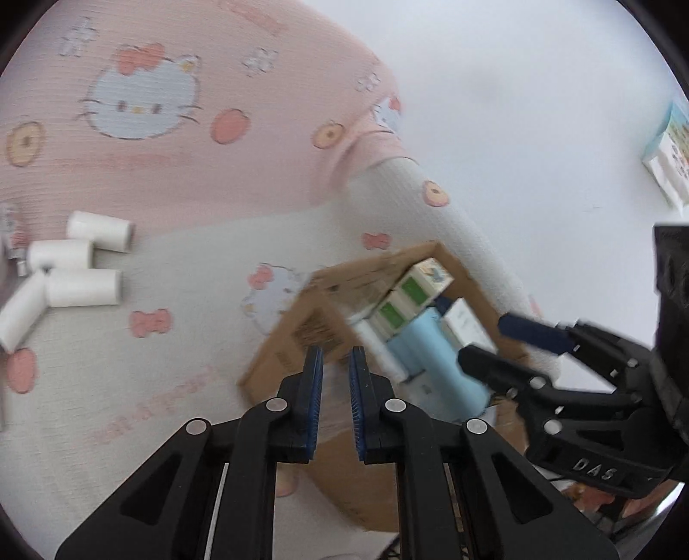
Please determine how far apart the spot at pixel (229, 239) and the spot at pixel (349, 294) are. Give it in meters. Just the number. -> 0.267
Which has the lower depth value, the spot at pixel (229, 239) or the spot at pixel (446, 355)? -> spot at pixel (446, 355)
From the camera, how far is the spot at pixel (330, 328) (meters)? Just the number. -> 0.161
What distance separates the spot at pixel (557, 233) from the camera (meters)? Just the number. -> 0.419
